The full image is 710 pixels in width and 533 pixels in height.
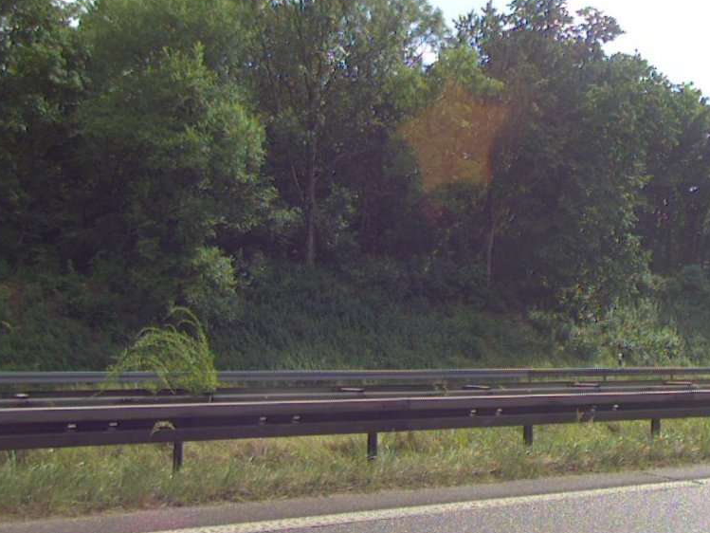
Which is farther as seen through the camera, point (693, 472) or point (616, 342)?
point (616, 342)

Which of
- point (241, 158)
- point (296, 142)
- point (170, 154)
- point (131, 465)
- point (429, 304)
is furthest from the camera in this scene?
point (296, 142)

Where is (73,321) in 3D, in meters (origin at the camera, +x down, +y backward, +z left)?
(1.92, -33.06, 10.06)

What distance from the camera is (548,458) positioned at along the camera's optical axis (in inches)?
368

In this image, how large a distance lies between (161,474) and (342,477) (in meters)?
1.63

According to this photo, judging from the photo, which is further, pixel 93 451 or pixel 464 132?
pixel 464 132

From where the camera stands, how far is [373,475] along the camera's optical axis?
8172 mm

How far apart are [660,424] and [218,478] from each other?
5.71m

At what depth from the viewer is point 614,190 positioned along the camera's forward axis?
45.1 metres

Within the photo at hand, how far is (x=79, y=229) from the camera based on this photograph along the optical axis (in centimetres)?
4601

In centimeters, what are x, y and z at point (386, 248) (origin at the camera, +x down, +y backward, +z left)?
(-96, -5189, -168)

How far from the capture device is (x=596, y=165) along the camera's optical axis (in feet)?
148

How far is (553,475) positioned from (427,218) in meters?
37.0

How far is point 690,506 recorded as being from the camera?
7.36 m

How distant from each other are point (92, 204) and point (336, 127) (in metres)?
13.2

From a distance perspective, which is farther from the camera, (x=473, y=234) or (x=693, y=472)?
(x=473, y=234)

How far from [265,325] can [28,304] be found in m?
8.77

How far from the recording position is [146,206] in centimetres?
3990

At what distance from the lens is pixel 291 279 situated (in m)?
39.7

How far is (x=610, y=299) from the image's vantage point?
4824cm

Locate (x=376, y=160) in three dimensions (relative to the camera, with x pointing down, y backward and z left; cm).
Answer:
(-549, -5131, -114)

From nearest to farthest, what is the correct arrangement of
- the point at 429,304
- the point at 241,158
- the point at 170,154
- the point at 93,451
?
the point at 93,451, the point at 170,154, the point at 241,158, the point at 429,304

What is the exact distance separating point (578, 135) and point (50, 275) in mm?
24543
